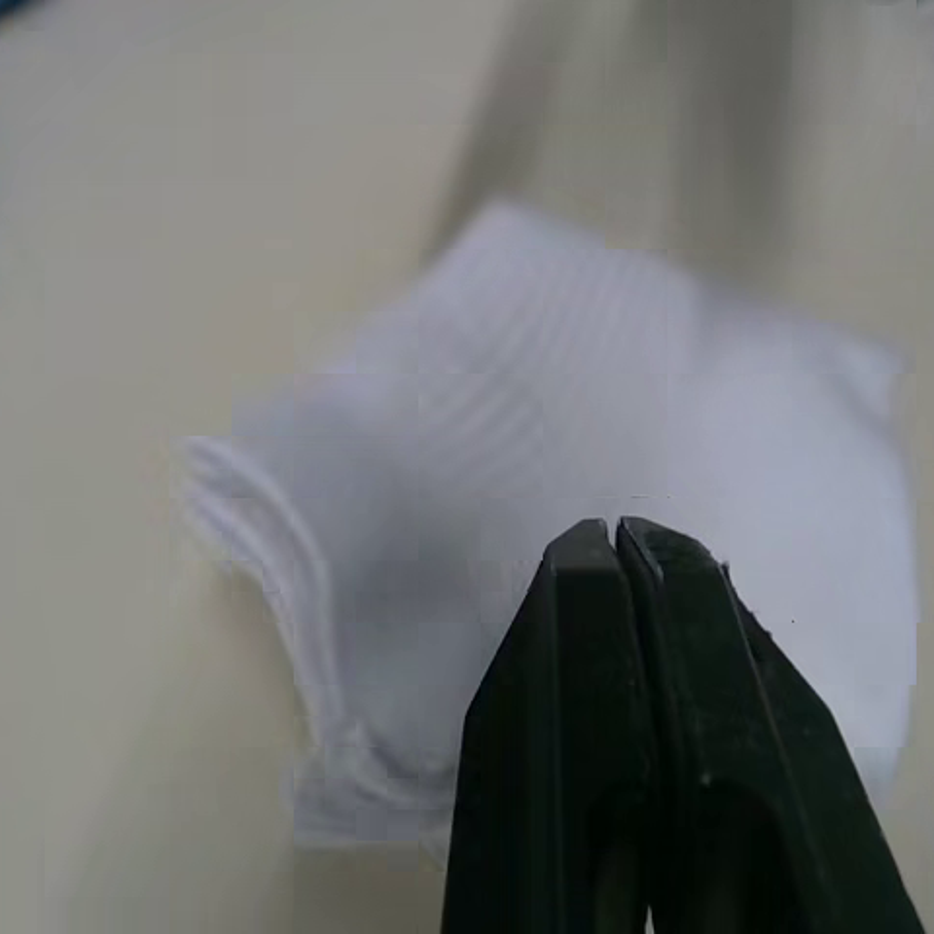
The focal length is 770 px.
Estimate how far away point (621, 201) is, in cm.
16.5
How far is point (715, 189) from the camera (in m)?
0.168
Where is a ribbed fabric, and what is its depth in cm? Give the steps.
Location: (557, 380)
Opposite edges: (217, 543), (903, 482)
Size in the image = √((903 - 217)² + (543 - 482)²) = 689 px
Actual size ≈ 11.4 cm
Distance from the camera = focal length · actual size / size in the image = 770 · 11.4 / 689 = 12.7 cm
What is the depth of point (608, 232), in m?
0.161
